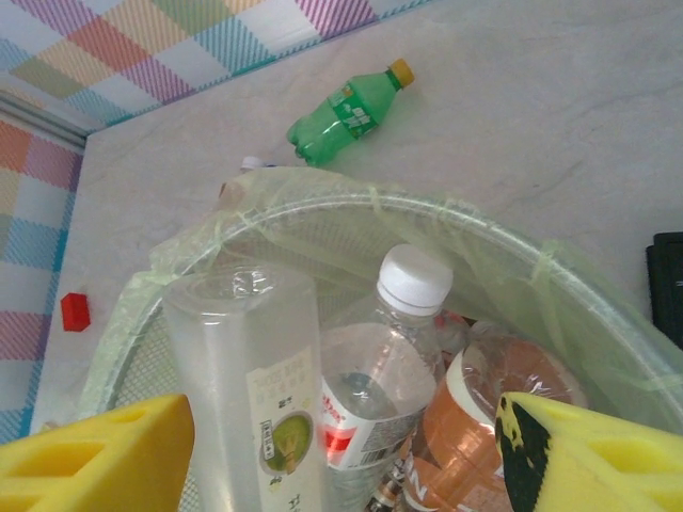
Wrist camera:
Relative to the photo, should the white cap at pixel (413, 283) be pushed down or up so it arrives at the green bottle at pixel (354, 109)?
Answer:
up
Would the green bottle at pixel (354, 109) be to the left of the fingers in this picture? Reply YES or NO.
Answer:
NO
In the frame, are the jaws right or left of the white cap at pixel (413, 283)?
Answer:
left
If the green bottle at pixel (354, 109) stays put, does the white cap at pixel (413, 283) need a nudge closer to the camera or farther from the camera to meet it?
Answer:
farther
